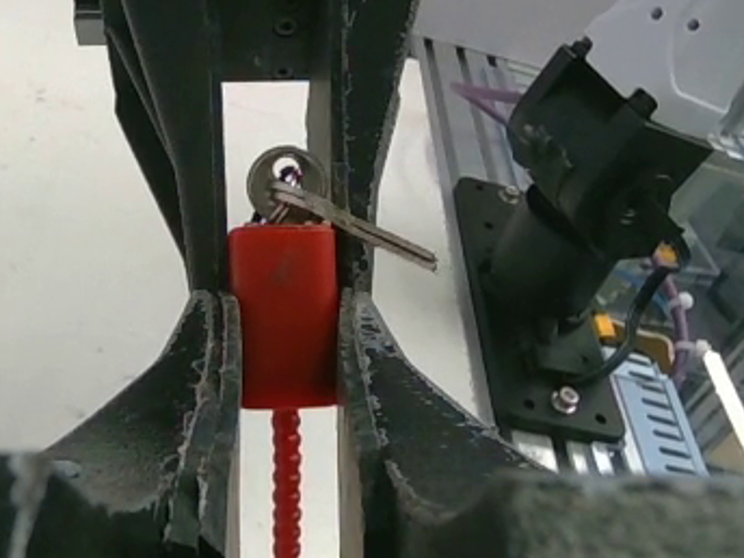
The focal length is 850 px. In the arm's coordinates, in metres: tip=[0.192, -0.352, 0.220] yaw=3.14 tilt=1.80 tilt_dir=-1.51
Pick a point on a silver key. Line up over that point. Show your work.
Silver key: at (288, 195)
Spot straight below the gripper: (297, 312)
Offset right in the image ≈ -0.006 m
Offset up in the image ≈ 0.012 m
Image right, in the arm's axes = (cos(yaw), sin(yaw)) = (cos(3.14), sin(3.14)) = (-1.000, 0.002)
Image up, in the arm's axes = (-sin(yaw), cos(yaw)) = (-0.002, -1.000)
Move = offset right × image right + offset up × image up = -0.006 × (-1.000, 0.002) + 0.012 × (-0.002, -1.000) = (0.006, -0.012) m
Target = tip + move = (0.192, -0.352) + (0.006, -0.012) = (0.198, -0.364) m
Length of the move = √(0.006² + (-0.012)²) = 0.013 m
Lined up to begin with (within 0.02 m)? 0.013 < 0.02, so yes
